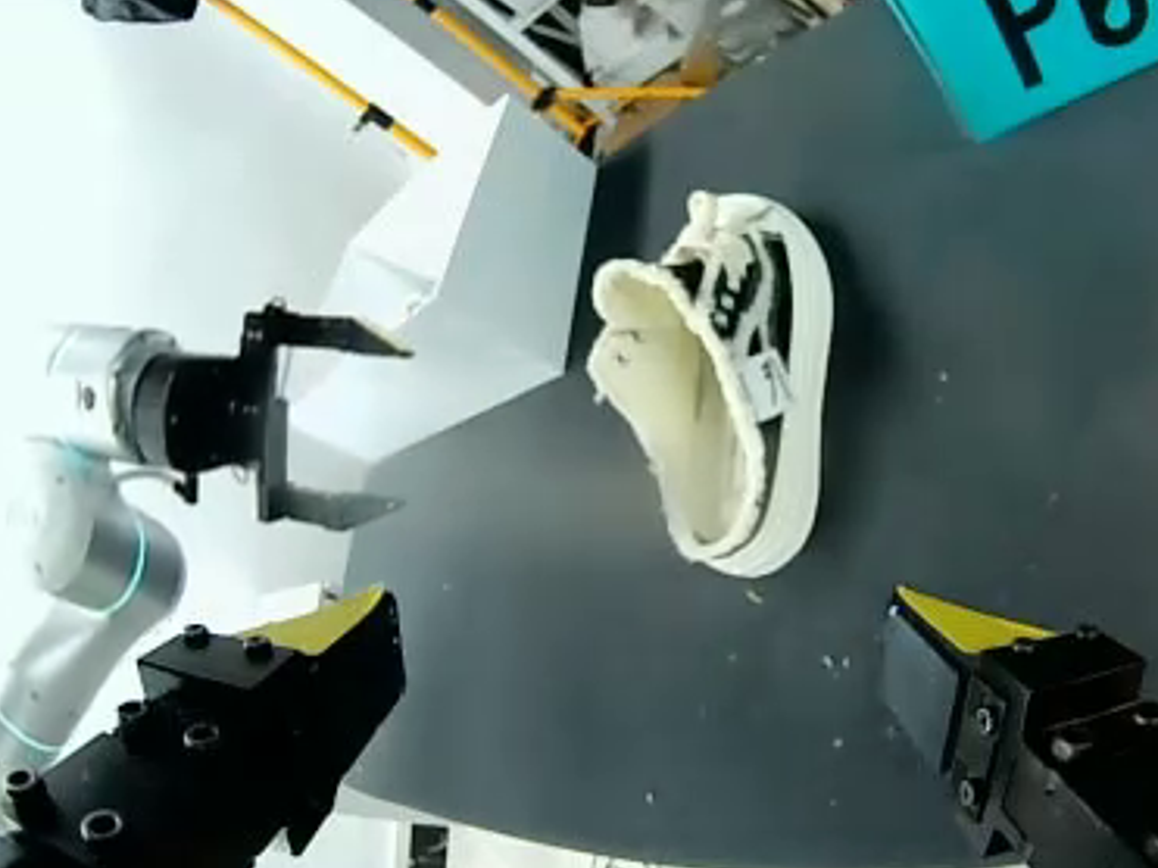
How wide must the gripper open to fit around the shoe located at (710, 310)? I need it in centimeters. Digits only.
13.0
